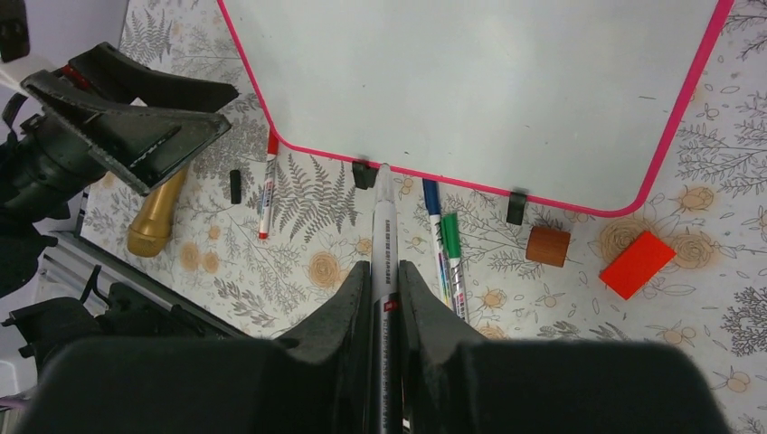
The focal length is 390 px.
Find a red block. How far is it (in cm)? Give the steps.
Position in the image: (648, 253)
Endpoints: (613, 288), (661, 241)
Apparent span = sqrt((661 - 613)^2 + (288 - 241)^2) = 67 px
Real span: about 4.9 cm
Depth = focal length * real span / apparent span = 390 * 4.9 / 67 = 28.5 cm
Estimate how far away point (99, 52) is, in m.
0.341
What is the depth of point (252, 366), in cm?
3.3
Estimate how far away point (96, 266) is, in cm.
58.2
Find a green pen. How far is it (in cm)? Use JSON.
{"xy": [451, 235], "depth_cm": 36.1}
